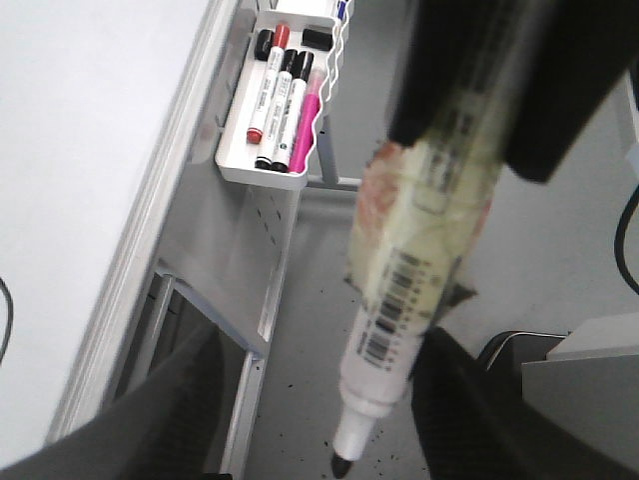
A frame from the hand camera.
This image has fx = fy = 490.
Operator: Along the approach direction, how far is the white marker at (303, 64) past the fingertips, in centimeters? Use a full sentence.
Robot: Only counting the approach direction, the white marker at (303, 64) is forward of the fingertip plane by 42.0 cm.
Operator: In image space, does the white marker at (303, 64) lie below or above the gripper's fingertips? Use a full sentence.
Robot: In the photo, the white marker at (303, 64) is above the gripper's fingertips.
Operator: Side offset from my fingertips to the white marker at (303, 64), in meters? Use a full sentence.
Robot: The left/right displacement of the white marker at (303, 64) relative to the tool tip is 0.011 m to the left.
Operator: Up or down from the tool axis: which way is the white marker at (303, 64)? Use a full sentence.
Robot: To aim directly at the white marker at (303, 64), the end effector must shift, in its own frame, up.
